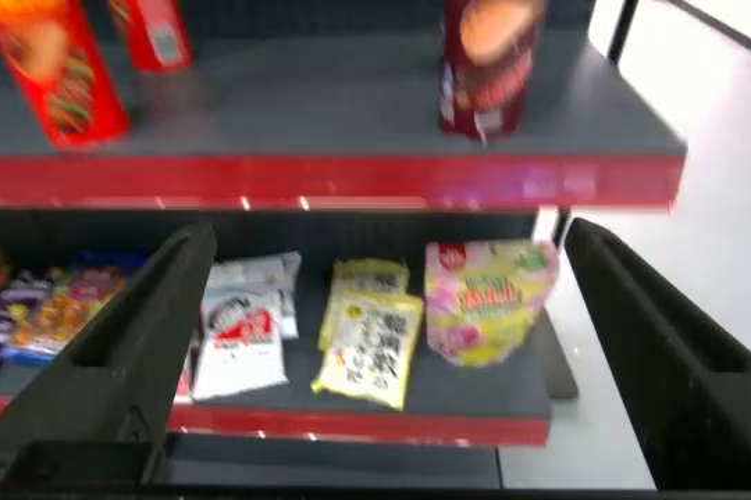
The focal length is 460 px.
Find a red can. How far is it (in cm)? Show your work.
Position in the image: (491, 27)
Edges: (444, 67), (531, 71)
Span in the image = sqrt((531 - 444)^2 + (71 - 67)^2) = 87 px
True span ≈ 6.2 cm
Distance from the camera = focal length * true span / span in the image = 460 * 6.2 / 87 = 32.8 cm
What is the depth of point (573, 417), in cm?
119.9
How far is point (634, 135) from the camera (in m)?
0.361
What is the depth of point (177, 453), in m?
1.059
